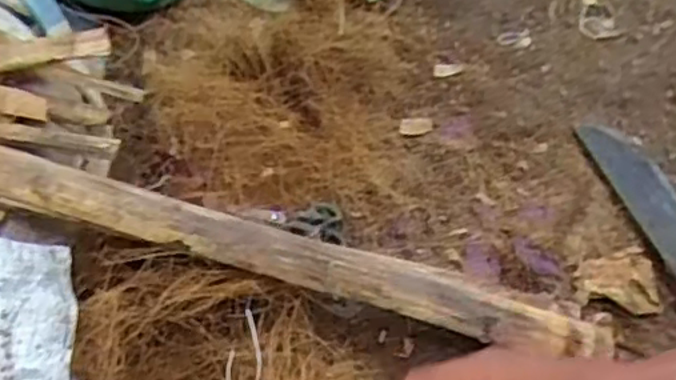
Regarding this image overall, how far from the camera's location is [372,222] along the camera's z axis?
74.4 cm

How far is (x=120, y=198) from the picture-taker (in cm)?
59.4

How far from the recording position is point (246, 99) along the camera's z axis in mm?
765

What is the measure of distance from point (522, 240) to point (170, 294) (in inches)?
13.70

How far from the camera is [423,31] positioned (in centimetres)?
92.4

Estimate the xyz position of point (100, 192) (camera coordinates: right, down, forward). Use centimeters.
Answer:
(-19.4, 0.1, 59.1)

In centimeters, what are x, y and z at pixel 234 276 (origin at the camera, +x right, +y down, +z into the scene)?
(-8.5, 7.1, 60.3)

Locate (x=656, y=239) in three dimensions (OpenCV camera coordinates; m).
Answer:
(0.281, 0.047, 0.721)

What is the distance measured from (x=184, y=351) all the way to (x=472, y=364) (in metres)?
0.242

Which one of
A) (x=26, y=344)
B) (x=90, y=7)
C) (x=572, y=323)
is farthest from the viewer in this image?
(x=90, y=7)

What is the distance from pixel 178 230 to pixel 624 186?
0.443 m

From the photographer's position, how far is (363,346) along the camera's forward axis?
67.6 cm

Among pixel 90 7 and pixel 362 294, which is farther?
pixel 90 7

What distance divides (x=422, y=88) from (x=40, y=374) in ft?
1.745

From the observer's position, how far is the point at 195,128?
69.0cm

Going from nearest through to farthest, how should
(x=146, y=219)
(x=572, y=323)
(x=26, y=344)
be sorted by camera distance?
(x=26, y=344) → (x=146, y=219) → (x=572, y=323)

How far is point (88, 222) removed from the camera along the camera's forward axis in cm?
59.1

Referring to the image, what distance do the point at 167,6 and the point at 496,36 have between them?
38.7 centimetres

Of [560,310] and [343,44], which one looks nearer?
[560,310]

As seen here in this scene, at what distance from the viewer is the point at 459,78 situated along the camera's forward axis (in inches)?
34.69

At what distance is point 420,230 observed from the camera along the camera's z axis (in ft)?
2.460

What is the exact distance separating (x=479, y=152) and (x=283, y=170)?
215mm

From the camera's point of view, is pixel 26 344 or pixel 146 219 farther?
pixel 146 219
